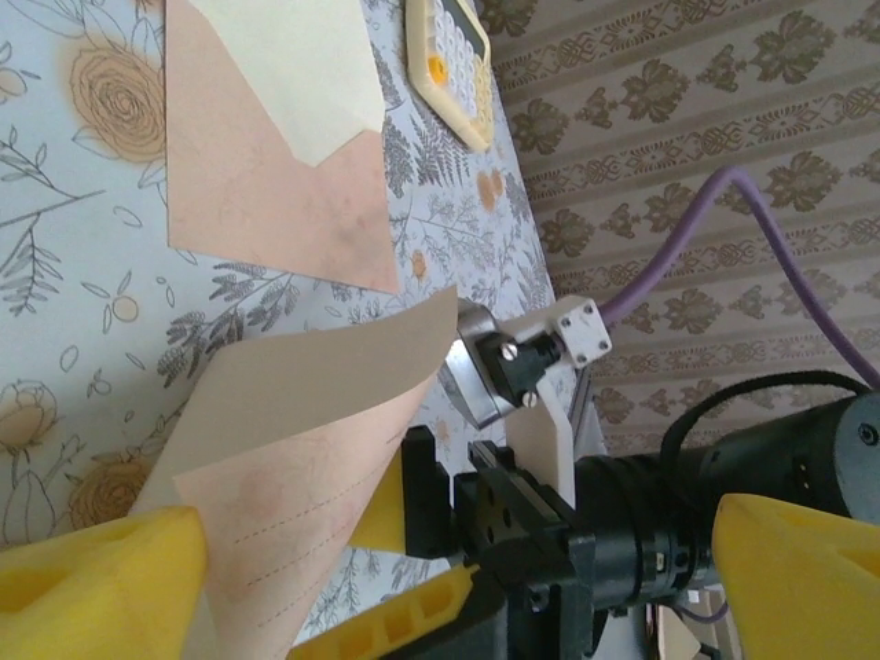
If an object at the centre and the salmon envelope at 263,180 were listed from right to left, would the salmon envelope at 263,180 be listed after or before the centre object?
Answer: after
One person says the yellow calculator at 454,62 is left of the salmon envelope at 263,180 in the camera view; another says right. Which word did the correct person use: right or left?
Answer: right
Is `depth(the yellow calculator at 454,62) - depth(the salmon envelope at 263,180)` positive or negative?
Answer: positive
Is `depth(the salmon envelope at 263,180) - depth(the yellow calculator at 454,62)` negative or positive?
Answer: negative
